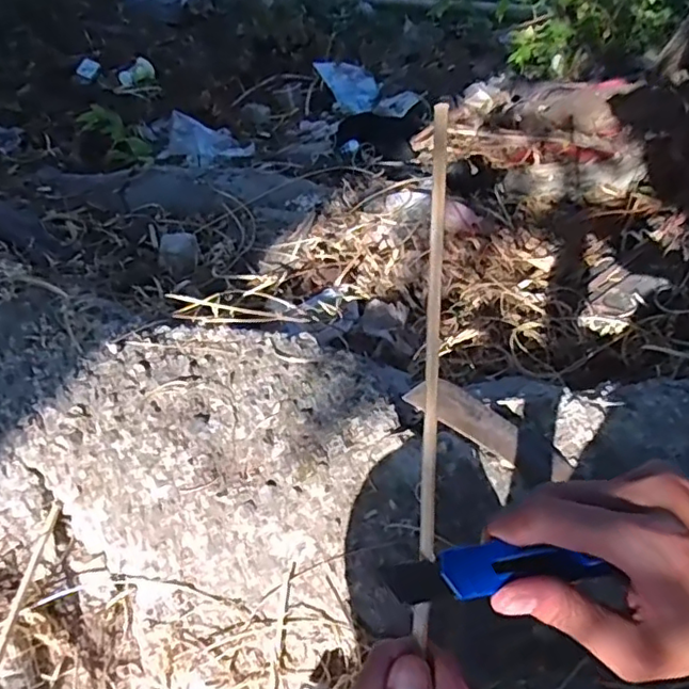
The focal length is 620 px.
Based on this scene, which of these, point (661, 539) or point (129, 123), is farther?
point (129, 123)

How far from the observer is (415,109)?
1589mm

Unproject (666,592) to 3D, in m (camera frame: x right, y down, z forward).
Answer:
(0.134, 0.103, 0.258)

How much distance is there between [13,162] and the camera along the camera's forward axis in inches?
54.81

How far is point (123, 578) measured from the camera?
0.710m

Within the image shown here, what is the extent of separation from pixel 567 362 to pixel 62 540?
734 mm

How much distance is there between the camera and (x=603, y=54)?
1759 mm

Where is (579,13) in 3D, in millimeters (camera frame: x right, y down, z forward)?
(665, -936, 1750)

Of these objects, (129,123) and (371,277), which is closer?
(371,277)

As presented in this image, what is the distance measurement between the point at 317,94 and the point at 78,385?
1.474 meters

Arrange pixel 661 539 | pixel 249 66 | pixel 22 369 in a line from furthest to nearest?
pixel 249 66
pixel 22 369
pixel 661 539

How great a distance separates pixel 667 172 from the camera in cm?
111.8

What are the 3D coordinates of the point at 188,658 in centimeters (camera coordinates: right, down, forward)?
(-16.8, 33.8, 66.7)

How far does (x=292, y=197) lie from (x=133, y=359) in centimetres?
57.4

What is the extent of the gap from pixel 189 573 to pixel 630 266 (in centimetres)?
84.1

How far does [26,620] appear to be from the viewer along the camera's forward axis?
2.246 feet

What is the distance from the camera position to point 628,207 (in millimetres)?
1070

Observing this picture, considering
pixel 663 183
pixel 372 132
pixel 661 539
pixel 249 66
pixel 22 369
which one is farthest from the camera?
pixel 249 66

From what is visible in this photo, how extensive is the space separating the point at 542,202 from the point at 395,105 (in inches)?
23.07

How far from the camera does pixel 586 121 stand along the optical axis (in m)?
1.124

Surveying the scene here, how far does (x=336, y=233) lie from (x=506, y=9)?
5.034 ft

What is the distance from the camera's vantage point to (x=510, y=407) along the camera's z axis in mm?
748

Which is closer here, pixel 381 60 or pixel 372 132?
pixel 372 132
